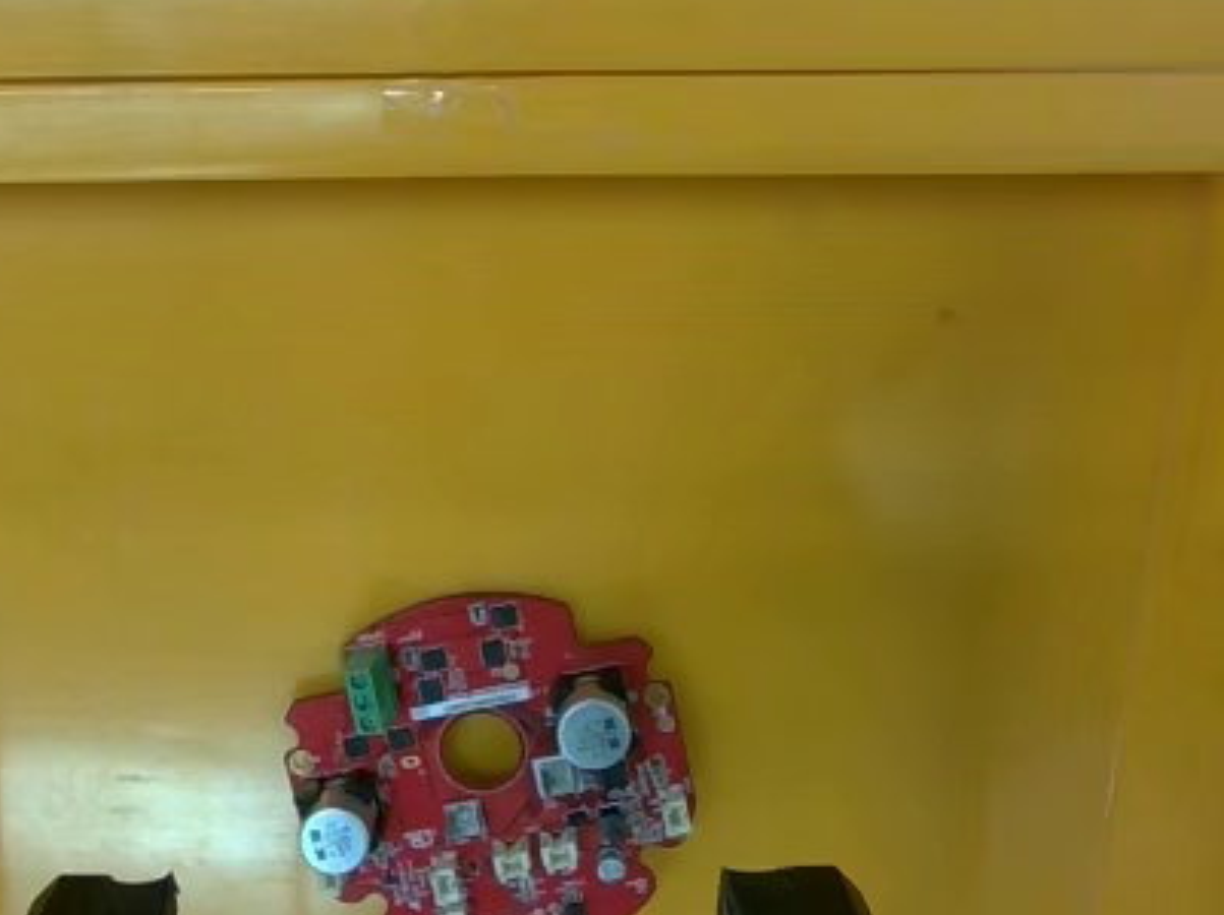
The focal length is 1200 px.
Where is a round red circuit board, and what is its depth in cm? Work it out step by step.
Location: (489, 776)
Opposite edges: (307, 821), (679, 735)
Size in pixels = sqrt((679 - 307)^2 + (821 - 735)^2) = 382 px
Physical size: about 8.6 cm
Depth = focal length * physical size / size in pixels = 1200 * 8.6 / 382 = 27.0 cm
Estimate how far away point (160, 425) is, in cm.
26.5
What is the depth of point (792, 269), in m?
0.25
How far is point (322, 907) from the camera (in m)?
0.30
